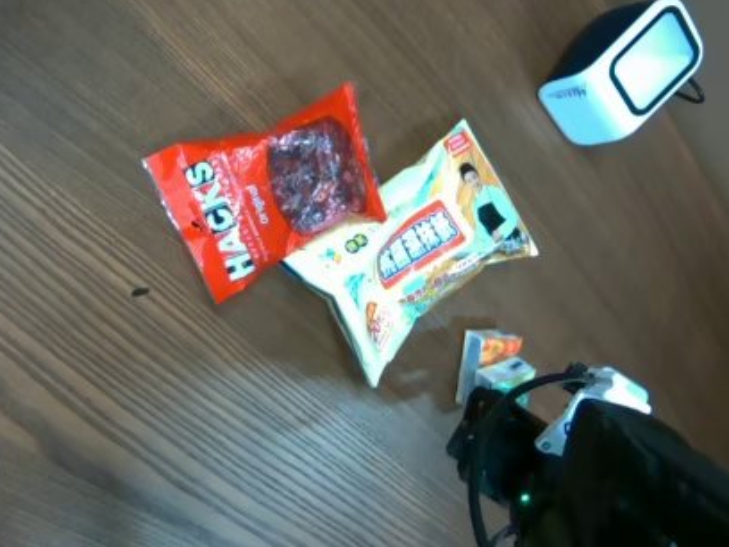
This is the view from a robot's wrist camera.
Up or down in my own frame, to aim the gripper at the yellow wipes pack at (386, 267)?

The gripper should go down.

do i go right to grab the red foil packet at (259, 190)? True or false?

False.

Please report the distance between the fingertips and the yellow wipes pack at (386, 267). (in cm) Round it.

Something like 39 centimetres.

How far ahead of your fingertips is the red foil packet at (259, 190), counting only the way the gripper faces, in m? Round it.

Still 0.31 metres.

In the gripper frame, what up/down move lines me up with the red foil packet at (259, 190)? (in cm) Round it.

The gripper should go 9 centimetres down.

